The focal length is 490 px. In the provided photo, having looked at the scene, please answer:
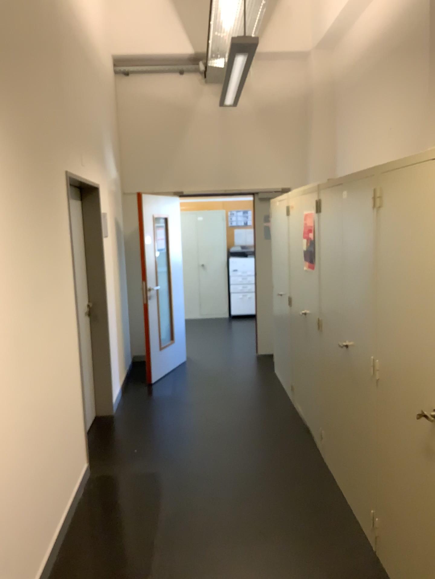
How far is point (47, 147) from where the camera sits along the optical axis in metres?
2.63

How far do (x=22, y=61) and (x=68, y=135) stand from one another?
0.83m

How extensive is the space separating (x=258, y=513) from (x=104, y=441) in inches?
59.2

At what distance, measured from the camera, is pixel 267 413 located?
4.23 m

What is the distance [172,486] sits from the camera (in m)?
3.09

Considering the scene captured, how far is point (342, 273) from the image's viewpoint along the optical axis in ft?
9.03

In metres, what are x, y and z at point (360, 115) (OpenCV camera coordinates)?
(1.37, -1.60, 4.61)

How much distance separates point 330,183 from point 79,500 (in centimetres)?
245

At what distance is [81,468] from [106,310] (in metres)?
1.73

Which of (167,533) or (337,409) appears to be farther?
(337,409)

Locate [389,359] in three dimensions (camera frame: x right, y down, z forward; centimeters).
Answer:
(75, 33, 210)

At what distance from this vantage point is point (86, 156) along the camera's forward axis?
3.65m

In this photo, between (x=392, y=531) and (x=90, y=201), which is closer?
(x=392, y=531)

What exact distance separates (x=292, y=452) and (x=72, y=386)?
5.32 feet

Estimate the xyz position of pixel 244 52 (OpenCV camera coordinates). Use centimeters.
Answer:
(21, -172, 361)

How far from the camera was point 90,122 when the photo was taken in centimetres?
390

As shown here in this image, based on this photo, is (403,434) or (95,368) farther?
(95,368)

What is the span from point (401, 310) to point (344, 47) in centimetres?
394

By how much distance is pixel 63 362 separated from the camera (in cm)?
276

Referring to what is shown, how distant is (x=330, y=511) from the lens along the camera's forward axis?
276 centimetres

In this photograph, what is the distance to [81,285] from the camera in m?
3.83

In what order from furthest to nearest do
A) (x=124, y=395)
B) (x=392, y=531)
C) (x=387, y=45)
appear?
(x=124, y=395)
(x=387, y=45)
(x=392, y=531)

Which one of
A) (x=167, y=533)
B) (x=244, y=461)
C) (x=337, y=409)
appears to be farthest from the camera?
(x=244, y=461)
